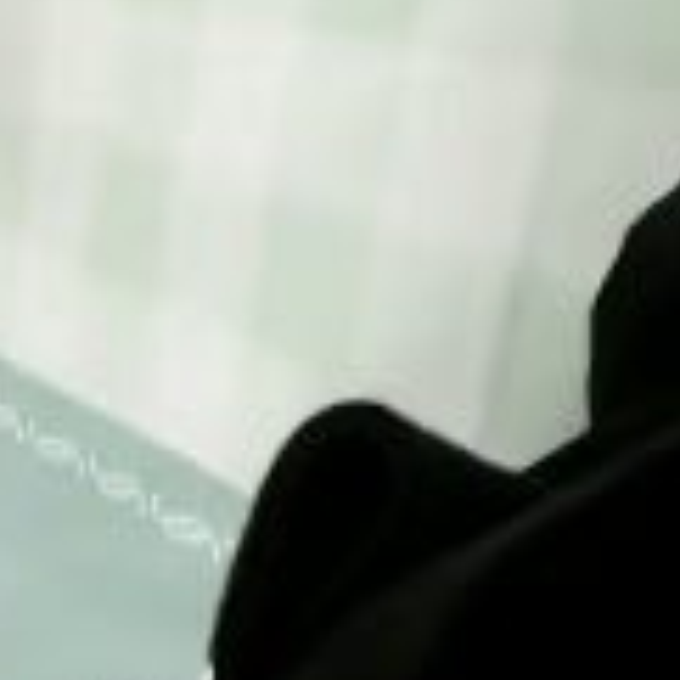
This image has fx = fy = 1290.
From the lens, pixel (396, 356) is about 12.1 inches away.
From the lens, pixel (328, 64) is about 12.8 inches away.
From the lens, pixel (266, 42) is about 13.4 inches away.
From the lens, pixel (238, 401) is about 13.6 inches away.
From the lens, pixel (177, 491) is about 14.4 inches away.
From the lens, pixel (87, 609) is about 15.6 inches away.
